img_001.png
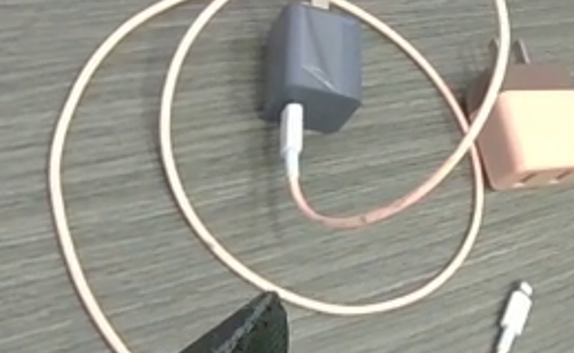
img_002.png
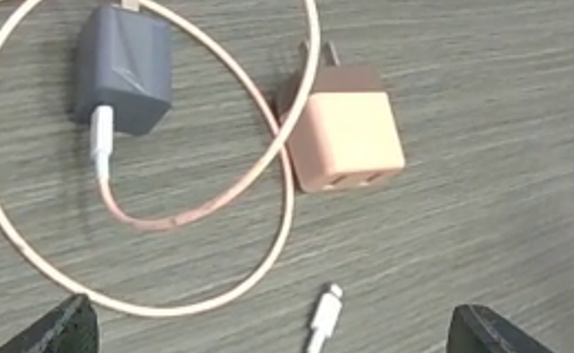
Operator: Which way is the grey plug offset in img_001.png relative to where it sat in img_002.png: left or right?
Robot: right
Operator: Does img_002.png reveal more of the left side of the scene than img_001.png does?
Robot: no
